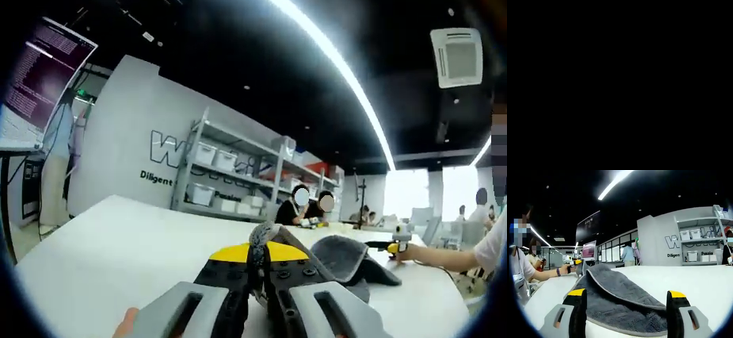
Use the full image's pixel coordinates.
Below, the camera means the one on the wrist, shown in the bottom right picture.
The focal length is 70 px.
Input: The spot at column 648, row 238 — depth? Measure in meters. No need to be exact.
Output: 2.7 m
Input: I need to know: is the spot at column 648, row 308 nearer the camera than the monitor at column 590, row 249 is? Write 1 for yes and 0 for no.
Output: 1
Input: Say whether the dark grey towel at column 613, row 301 sits closer to the lens than the spot at column 622, row 237 does. Write 1 for yes and 0 for no.
Output: 1
Input: Let me know whether the spot at column 632, row 234 is farther from the camera than 3 m. Write 1 for yes and 0 for no.
Output: 1
